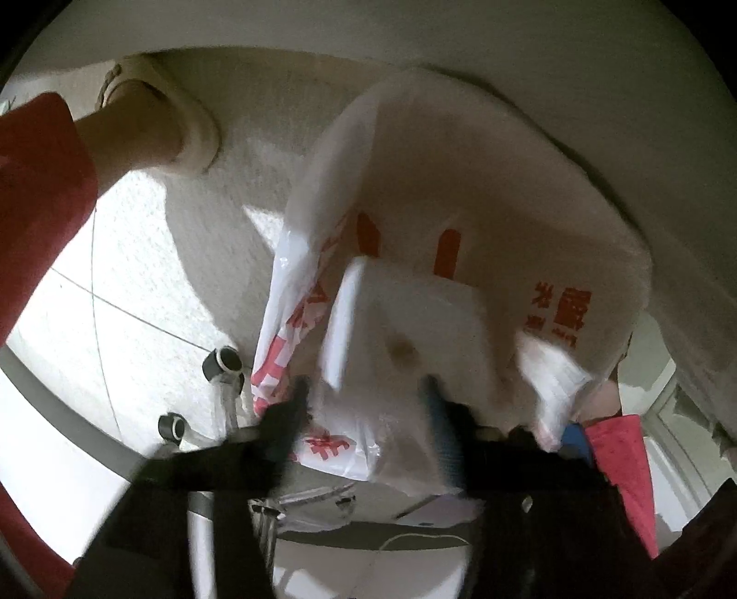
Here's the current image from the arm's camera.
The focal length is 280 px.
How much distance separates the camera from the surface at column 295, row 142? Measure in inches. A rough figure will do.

10 inches

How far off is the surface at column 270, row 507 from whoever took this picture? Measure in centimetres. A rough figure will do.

35 centimetres

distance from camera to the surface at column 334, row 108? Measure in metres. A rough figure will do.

0.24 metres

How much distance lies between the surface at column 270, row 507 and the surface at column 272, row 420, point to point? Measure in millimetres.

396 millimetres

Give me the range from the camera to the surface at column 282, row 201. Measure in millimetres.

291 millimetres

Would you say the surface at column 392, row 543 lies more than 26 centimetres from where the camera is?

yes

